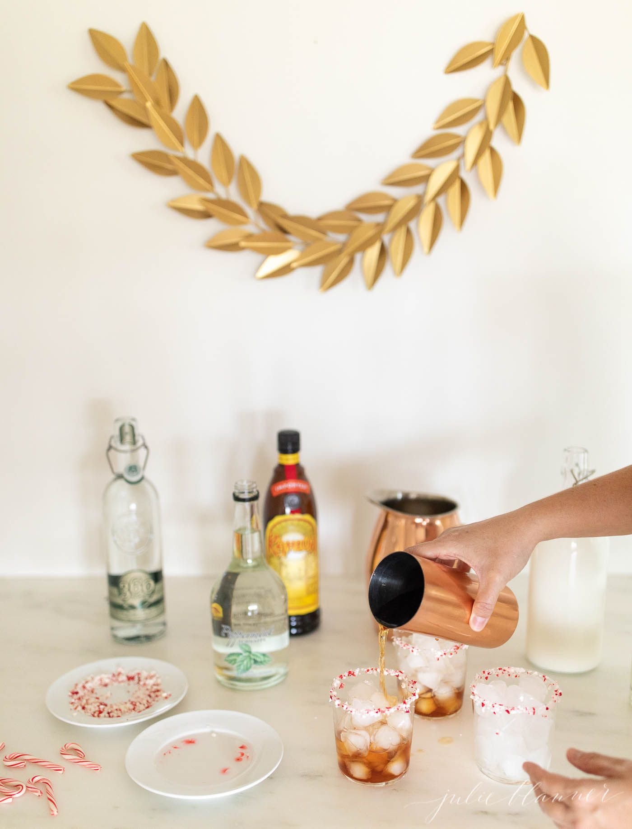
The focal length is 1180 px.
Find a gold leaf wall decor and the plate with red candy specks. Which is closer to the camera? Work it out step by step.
Gold leaf wall decor: at (336, 225), depth ≈ 163.3 cm
Plate with red candy specks: at (205, 753), depth ≈ 128.0 cm
Compare the depths: 128.0 < 163.3
Closer to the camera: plate with red candy specks
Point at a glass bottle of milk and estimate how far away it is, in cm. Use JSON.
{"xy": [568, 592], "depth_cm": 142.2}
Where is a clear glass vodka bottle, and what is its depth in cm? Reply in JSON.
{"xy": [132, 540], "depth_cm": 157.0}
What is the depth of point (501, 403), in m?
1.70
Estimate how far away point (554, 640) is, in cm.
143.3
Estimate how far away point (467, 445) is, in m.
1.71
